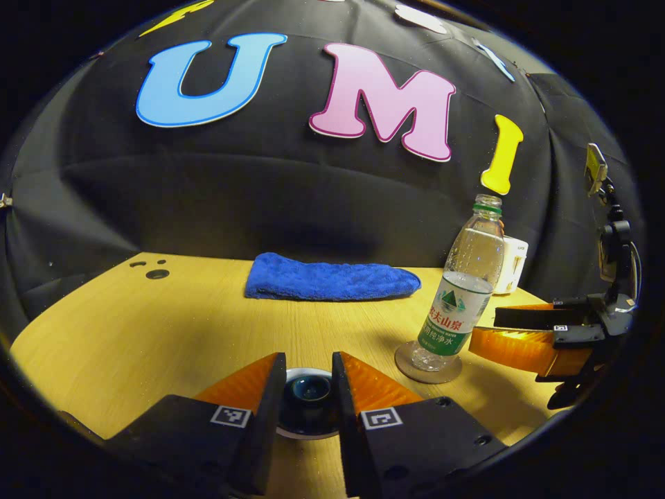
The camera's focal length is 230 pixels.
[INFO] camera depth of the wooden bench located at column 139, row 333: 0.18 m.
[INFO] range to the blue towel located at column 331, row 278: 0.46 m.
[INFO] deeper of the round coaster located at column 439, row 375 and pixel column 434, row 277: Pixel column 434, row 277.
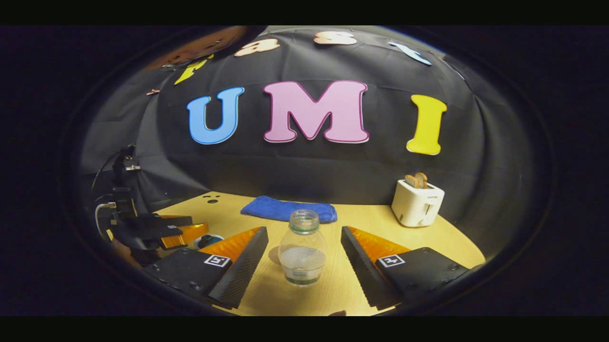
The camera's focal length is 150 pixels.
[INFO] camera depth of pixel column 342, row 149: 0.48 m.
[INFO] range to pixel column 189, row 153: 0.54 m.
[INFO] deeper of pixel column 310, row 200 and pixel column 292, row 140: Pixel column 310, row 200.
